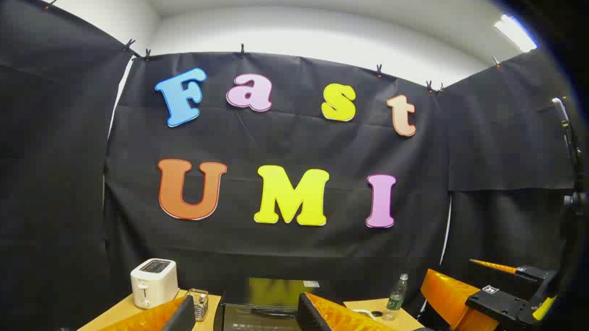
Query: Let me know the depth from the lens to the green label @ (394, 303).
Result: Close to 58.7 centimetres.
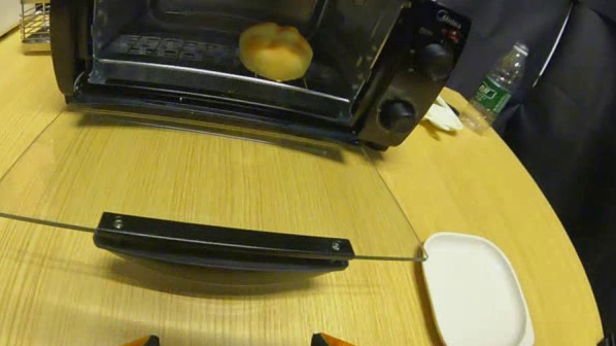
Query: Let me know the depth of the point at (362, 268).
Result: Close to 20.9 centimetres.
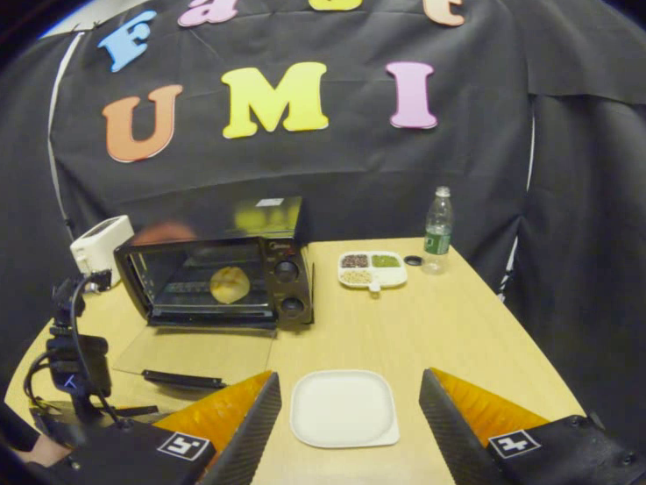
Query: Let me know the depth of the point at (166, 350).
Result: Close to 40.5 centimetres.
